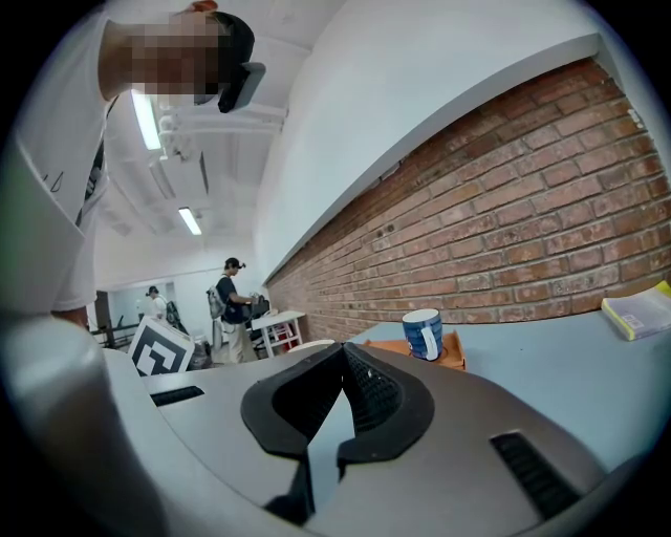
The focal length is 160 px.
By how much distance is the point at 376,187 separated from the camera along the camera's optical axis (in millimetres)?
707

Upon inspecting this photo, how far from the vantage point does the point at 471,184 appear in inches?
15.20

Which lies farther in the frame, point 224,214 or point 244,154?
point 224,214

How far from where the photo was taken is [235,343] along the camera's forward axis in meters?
1.74

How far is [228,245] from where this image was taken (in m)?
3.76

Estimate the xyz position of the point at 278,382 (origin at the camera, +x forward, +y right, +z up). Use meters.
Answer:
(0.060, -0.028, -0.053)

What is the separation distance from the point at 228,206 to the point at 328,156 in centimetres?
323.6

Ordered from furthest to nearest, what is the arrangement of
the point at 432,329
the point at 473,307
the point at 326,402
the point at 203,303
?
the point at 203,303
the point at 473,307
the point at 432,329
the point at 326,402

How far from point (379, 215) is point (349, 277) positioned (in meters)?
0.43

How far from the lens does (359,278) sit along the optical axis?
3.011 feet

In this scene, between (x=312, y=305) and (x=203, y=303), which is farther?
(x=203, y=303)

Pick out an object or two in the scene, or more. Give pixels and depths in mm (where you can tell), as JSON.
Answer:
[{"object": "blue cup", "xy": [423, 334], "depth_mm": 248}, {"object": "orange tray", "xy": [456, 351], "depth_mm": 248}, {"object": "yellow booklet", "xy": [634, 310]}]

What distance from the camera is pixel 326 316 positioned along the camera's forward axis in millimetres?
1343

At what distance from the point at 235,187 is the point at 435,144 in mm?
3218

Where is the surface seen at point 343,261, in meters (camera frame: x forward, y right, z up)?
(1.026, 0.021, 0.036)

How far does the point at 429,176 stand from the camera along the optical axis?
496 mm

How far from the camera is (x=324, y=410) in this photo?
0.08 m

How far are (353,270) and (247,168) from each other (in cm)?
257.9
